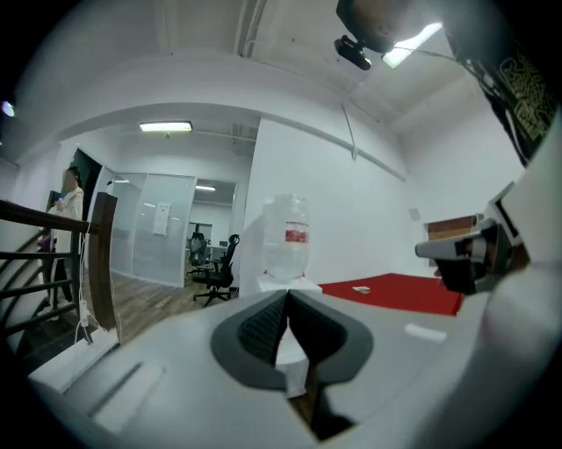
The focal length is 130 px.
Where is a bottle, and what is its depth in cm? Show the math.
Pixel: (285, 212)
Edge pixels: (264, 238), (308, 238)
Apparent span = 308 - 264 = 44 px
True span ≈ 22.0 cm
Distance from the camera = focal length · true span / apparent span = 130 · 22.0 / 44 = 65.0 cm
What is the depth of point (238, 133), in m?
2.10
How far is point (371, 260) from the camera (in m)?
1.21
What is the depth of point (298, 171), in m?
0.99
